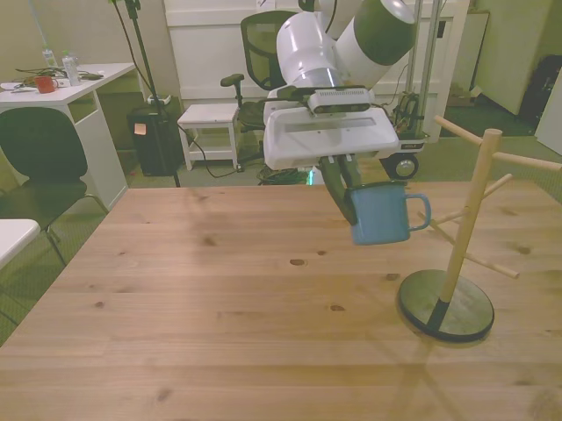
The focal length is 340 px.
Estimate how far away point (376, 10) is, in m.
0.484
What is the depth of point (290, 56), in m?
0.525
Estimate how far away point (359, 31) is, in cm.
50.3
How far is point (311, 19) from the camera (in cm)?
54.1
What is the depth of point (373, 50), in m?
0.503
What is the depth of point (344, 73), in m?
0.554
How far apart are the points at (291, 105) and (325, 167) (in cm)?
10.1
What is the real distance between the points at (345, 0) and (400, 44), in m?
0.229
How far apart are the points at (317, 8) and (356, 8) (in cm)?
21.6
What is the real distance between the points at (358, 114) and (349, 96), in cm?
8.7
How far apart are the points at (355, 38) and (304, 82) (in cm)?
10.7
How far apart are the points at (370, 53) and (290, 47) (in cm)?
12.0
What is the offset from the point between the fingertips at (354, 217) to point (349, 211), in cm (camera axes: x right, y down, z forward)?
-0.9, -0.7, -0.8
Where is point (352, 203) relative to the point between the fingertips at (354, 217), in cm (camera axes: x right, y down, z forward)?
-0.3, -1.9, -0.5
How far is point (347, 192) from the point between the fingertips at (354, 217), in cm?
3.5
